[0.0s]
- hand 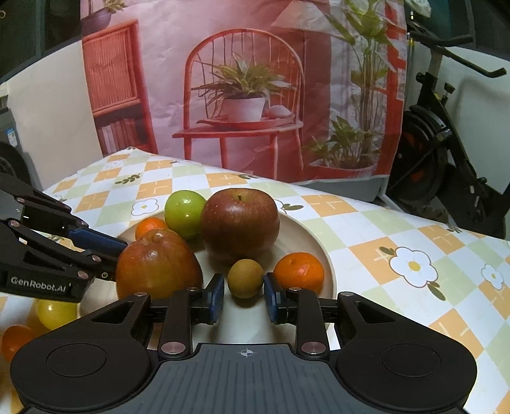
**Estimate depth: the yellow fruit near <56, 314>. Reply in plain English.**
Approximately 122 mm.

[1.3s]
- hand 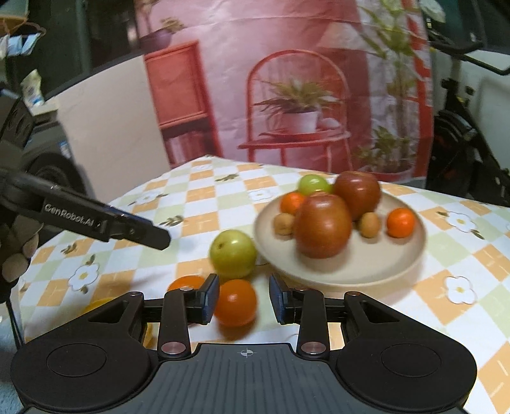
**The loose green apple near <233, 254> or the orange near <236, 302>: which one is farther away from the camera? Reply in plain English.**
the loose green apple

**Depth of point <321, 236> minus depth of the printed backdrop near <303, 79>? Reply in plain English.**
That's about -538 mm.

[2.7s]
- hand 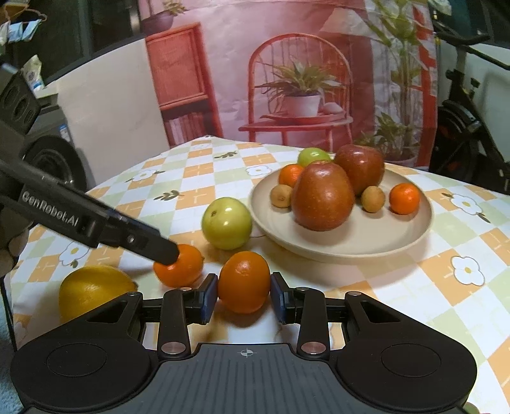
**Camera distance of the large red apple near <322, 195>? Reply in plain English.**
The camera is 189 mm from the large red apple near <322, 195>.

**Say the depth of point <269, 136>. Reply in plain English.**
That's 861 mm.

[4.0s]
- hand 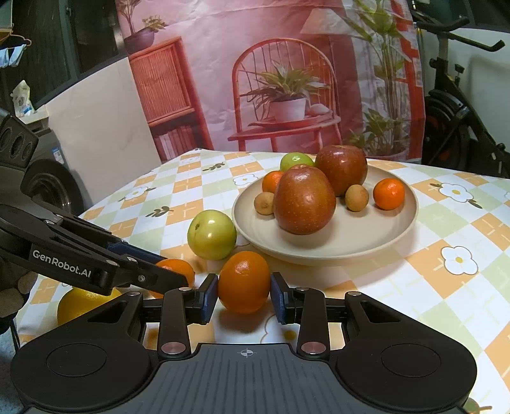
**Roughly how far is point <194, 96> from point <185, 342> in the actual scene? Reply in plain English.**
Roughly 859 mm in a straight line.

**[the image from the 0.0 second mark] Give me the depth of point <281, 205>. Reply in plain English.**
Approximately 285 mm.

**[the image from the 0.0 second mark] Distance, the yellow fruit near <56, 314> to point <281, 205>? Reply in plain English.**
Roughly 259 mm in a straight line.

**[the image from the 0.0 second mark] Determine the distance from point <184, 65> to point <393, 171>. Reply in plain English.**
Roughly 1071 mm in a straight line.

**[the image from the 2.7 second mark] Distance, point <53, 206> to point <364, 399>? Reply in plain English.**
Roughly 137 mm.

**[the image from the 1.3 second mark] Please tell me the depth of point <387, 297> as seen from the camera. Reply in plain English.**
The depth is 174 mm.

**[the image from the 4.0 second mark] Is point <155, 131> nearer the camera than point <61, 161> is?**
Yes

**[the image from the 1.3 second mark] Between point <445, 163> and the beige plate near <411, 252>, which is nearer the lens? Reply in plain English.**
The beige plate near <411, 252>, by the look of it.

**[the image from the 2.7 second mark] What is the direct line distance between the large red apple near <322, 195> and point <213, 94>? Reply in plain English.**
Around 732 mm.

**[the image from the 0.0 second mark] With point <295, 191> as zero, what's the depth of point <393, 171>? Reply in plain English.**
721 mm farther.

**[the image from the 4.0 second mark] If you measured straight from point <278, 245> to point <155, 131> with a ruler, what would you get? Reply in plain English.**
The distance is about 770 mm.

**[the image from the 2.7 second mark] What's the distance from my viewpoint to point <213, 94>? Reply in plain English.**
752 mm.

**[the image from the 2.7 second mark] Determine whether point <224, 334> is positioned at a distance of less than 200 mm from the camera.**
Yes

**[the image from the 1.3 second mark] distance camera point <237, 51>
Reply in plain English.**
Its depth is about 675 mm.

